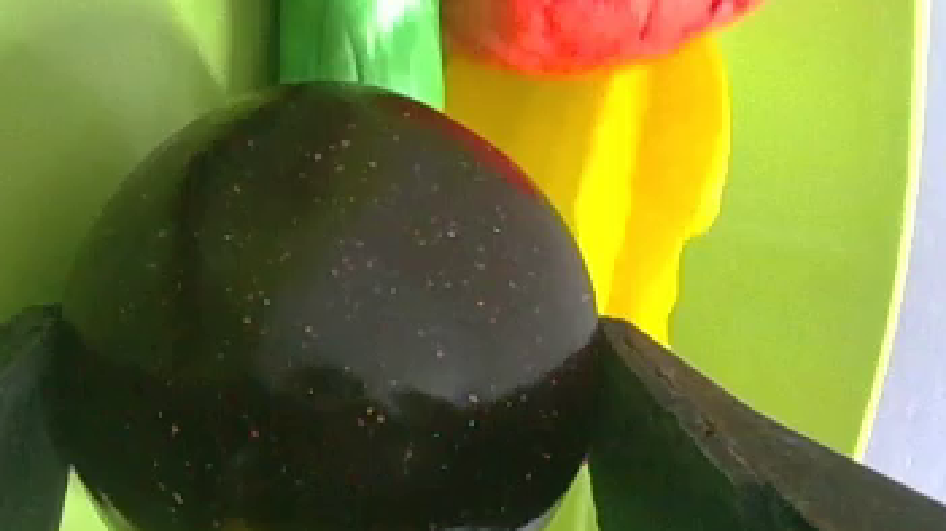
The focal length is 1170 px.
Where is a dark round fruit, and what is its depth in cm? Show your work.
Position in the image: (316, 276)
Edge pixels: (105, 207), (548, 514)
Span in pixels = √((548 − 105)² + (514 − 207)²) = 539 px
True span ≈ 5.9 cm
Distance = focal length × true span ÷ span in pixels = 1170 × 5.9 ÷ 539 = 12.8 cm
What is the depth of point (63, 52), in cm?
15.0
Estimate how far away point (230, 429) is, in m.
0.116
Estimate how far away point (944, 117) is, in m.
0.305
